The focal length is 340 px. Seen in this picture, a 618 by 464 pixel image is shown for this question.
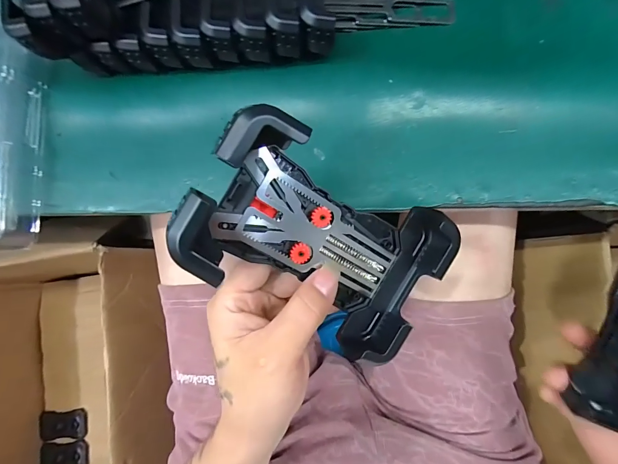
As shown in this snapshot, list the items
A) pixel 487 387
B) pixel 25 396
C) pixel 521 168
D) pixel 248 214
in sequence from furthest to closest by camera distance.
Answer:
1. pixel 25 396
2. pixel 487 387
3. pixel 521 168
4. pixel 248 214

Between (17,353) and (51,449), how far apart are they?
226mm

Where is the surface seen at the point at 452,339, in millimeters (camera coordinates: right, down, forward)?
(134, 100, 313)

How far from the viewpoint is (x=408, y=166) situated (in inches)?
9.73

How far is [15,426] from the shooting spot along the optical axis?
2.356 feet

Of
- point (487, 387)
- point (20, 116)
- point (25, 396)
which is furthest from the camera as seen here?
point (25, 396)

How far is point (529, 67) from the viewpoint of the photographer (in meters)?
0.24

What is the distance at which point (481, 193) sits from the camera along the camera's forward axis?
23.9 cm

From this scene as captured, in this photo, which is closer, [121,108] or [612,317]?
[612,317]

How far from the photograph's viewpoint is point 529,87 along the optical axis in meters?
0.24

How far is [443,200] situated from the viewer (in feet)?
0.79

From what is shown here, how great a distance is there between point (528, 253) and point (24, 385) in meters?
1.02

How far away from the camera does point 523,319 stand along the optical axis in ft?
1.51

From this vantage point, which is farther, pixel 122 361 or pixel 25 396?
pixel 25 396

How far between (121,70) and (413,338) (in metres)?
0.36

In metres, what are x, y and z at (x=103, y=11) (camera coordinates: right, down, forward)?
(-0.143, -0.153, 0.235)

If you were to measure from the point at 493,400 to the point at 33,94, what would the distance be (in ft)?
1.61

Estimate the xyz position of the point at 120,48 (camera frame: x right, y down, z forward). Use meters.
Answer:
(-0.137, -0.134, 0.246)

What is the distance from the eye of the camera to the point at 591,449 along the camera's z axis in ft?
0.79

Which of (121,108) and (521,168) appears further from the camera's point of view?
(121,108)

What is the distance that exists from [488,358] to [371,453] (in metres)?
0.14

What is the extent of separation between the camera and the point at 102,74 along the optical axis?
28.0 centimetres

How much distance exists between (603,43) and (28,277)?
102.5cm
